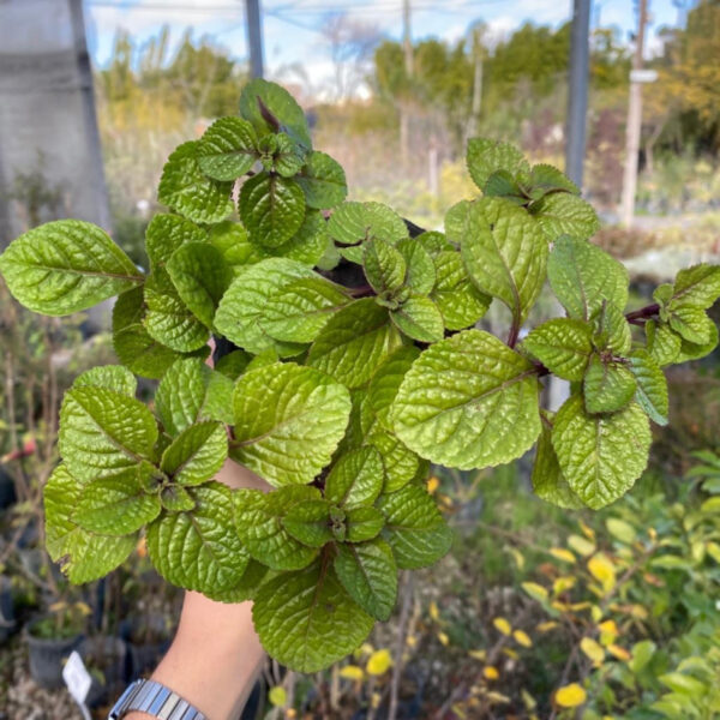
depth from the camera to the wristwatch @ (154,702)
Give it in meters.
approximately 0.785 meters
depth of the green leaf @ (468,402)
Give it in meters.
approximately 0.594 meters
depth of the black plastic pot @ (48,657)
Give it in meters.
approximately 2.090 meters
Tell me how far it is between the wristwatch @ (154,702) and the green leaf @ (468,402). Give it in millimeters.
approximately 369 millimeters
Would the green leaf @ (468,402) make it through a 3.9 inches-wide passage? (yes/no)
yes
